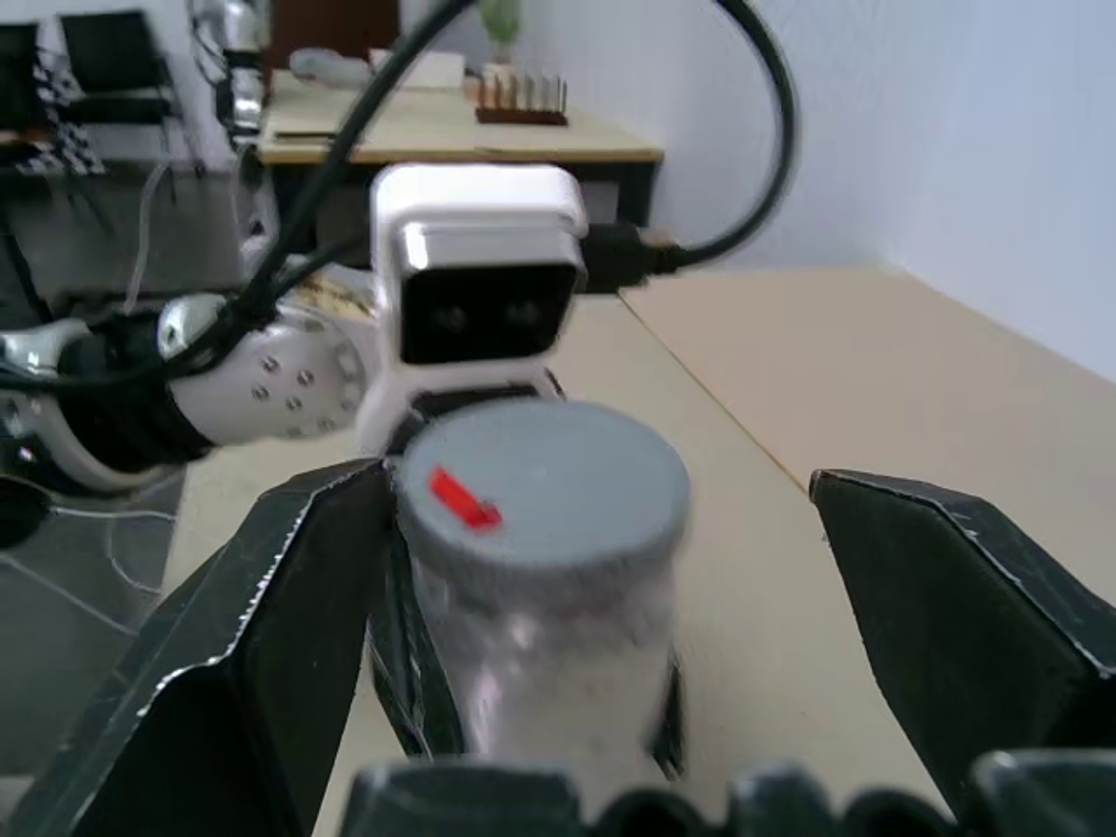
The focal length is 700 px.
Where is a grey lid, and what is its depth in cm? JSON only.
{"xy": [586, 487], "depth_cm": 10.3}
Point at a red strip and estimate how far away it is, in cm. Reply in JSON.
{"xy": [478, 515], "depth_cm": 9.7}
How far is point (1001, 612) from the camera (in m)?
0.07
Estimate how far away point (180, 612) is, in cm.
6.2
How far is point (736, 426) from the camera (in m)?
0.53
